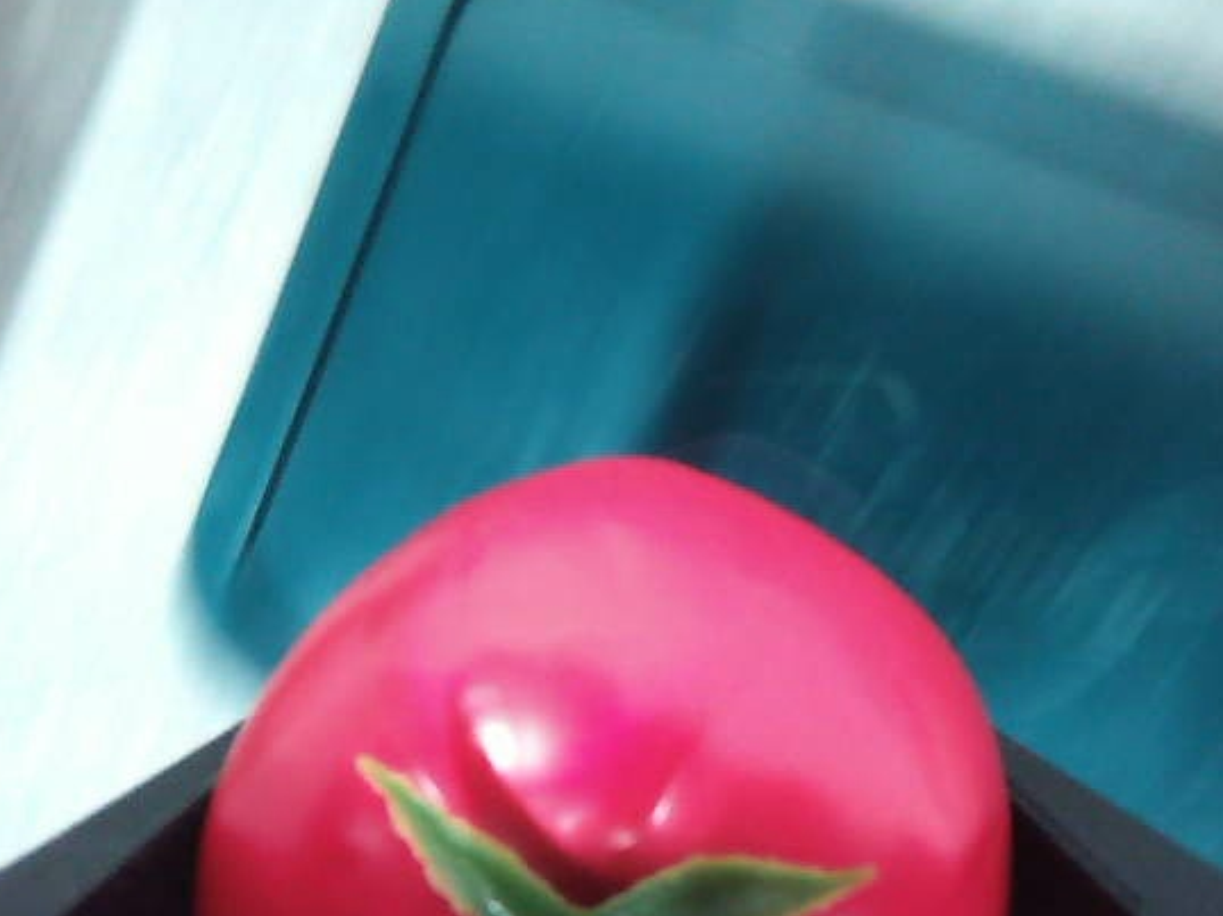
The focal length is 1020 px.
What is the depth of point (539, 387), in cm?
18.9
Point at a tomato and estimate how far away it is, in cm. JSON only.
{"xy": [624, 667], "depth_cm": 8.5}
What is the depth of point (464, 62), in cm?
18.8
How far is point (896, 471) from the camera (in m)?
0.18
